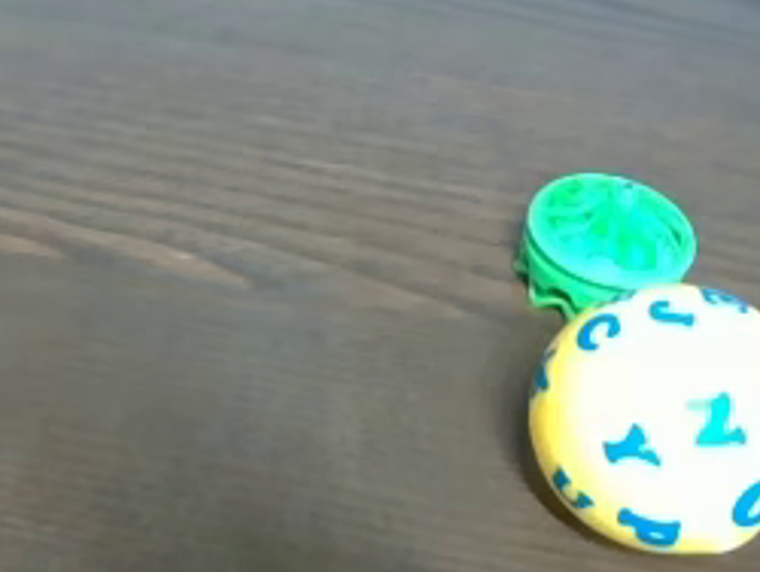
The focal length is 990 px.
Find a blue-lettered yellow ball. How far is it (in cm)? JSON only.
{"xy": [673, 409], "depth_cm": 21.4}
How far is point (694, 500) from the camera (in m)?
0.220
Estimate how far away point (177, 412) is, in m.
0.280
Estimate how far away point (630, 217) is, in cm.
30.9
